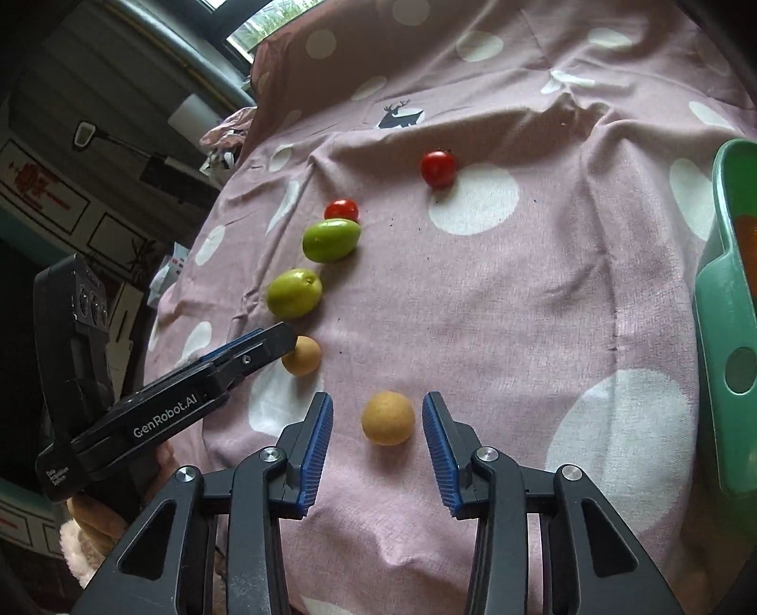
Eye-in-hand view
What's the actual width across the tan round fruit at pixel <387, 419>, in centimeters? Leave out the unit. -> 2.6
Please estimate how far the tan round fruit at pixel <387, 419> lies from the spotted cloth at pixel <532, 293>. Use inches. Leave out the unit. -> 3.8
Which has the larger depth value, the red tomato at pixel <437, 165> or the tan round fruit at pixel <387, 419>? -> red tomato
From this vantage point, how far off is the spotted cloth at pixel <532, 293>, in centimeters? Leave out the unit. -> 13.7
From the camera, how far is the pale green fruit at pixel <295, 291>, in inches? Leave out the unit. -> 7.5
